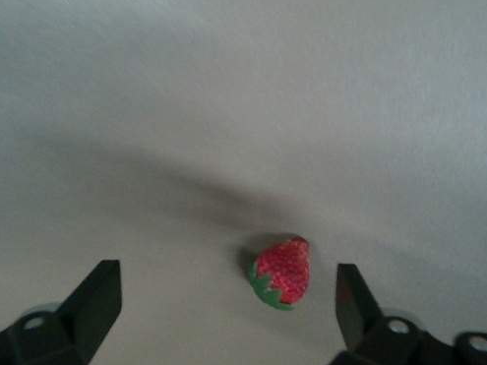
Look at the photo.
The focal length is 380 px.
The camera is separated from the small red strawberry by 0.187 meters.
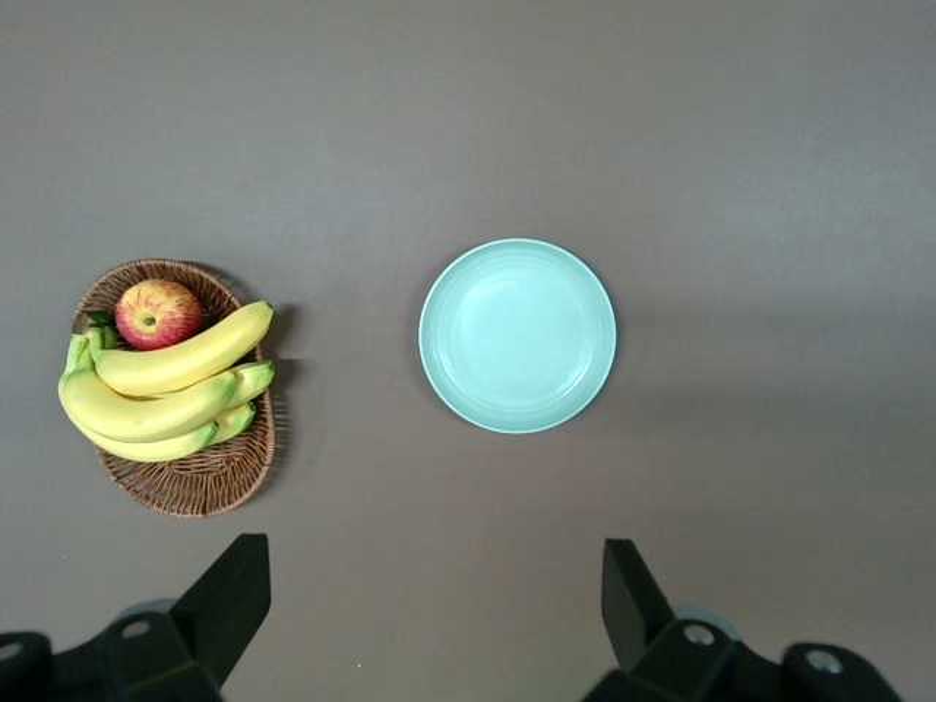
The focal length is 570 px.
The camera is separated from the brown wicker basket by 0.629 meters.
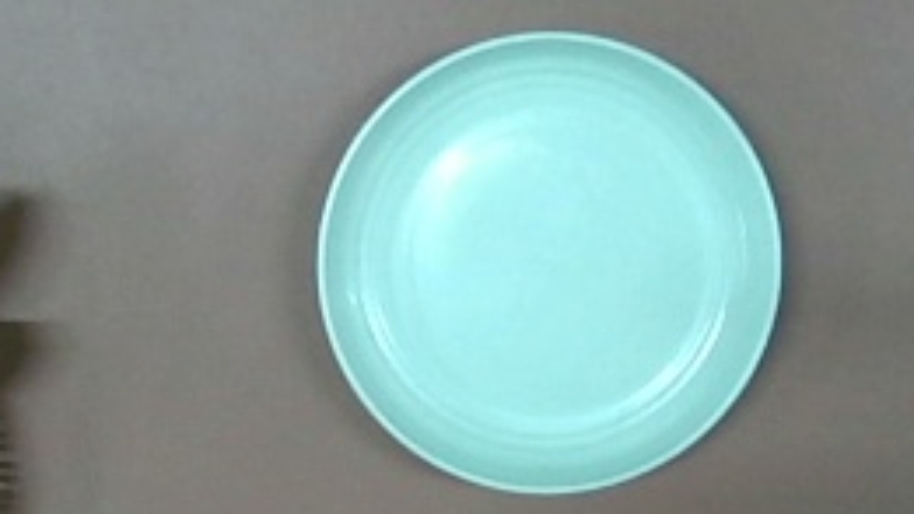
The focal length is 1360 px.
The camera is separated from the mint-green plate by 0.600 meters.
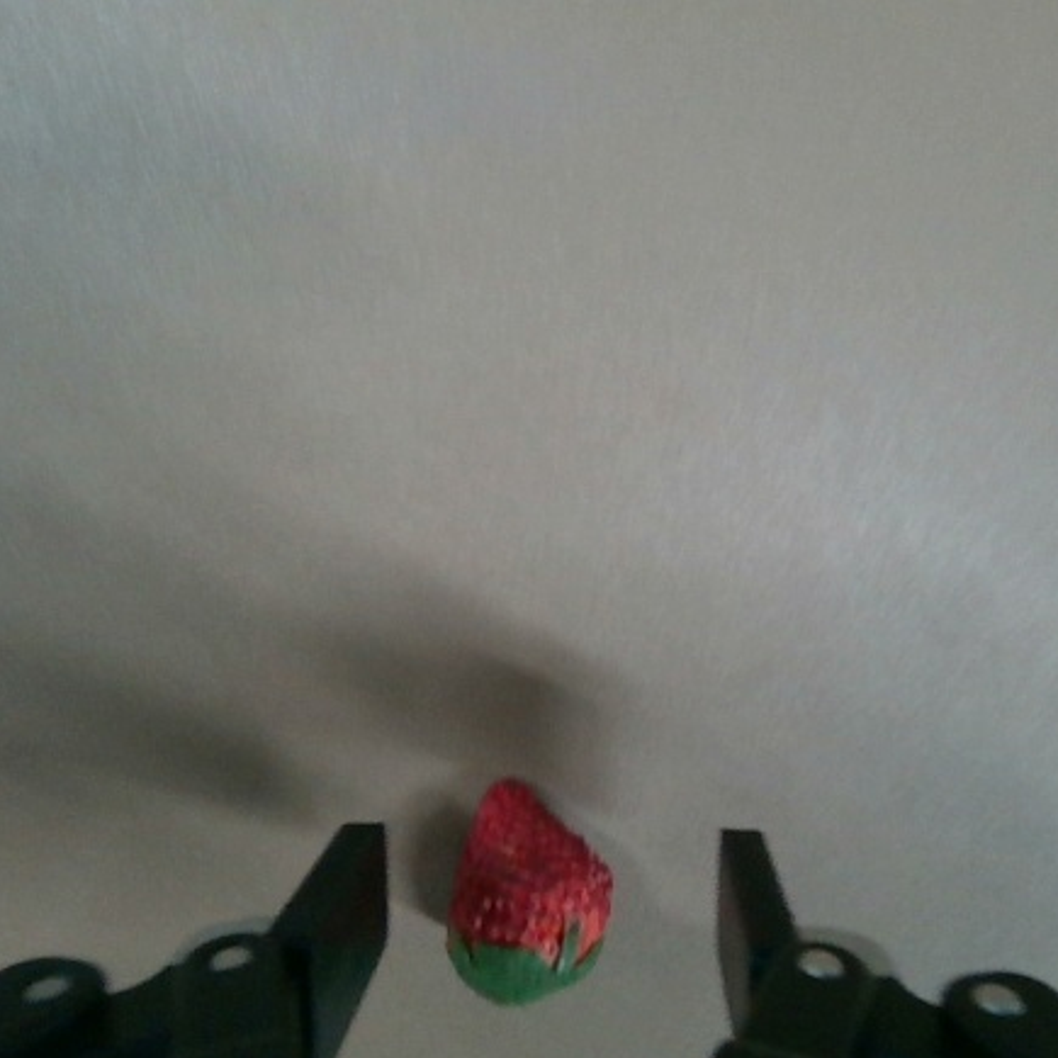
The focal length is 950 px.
The camera is separated from the small red strawberry by 0.165 meters.
